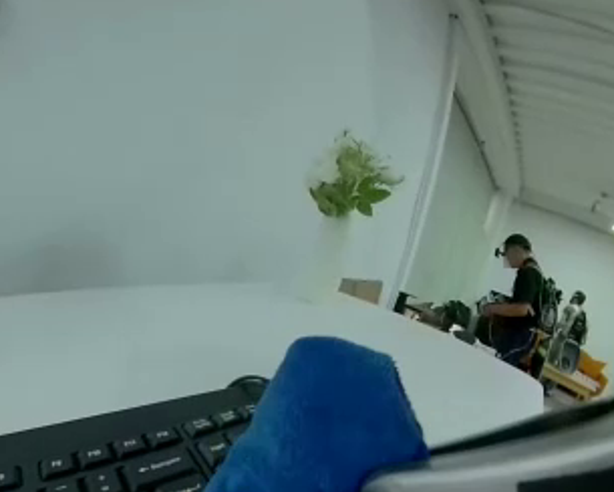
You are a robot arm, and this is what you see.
[request] Which is further off, the surface at x=492, y=376 or the surface at x=107, y=265? Answer in a sentence.
[reply] Of the surface at x=492, y=376 and the surface at x=107, y=265, the more remote from the camera is the surface at x=107, y=265.
[request] Which is further off, the surface at x=129, y=303 or the surface at x=113, y=192? Answer in a sentence.
[reply] Of the surface at x=129, y=303 and the surface at x=113, y=192, the more remote from the camera is the surface at x=113, y=192.
[request] Which is further off, the surface at x=339, y=416 or the surface at x=7, y=275? Answer in a sentence.
[reply] Of the surface at x=339, y=416 and the surface at x=7, y=275, the more remote from the camera is the surface at x=7, y=275.
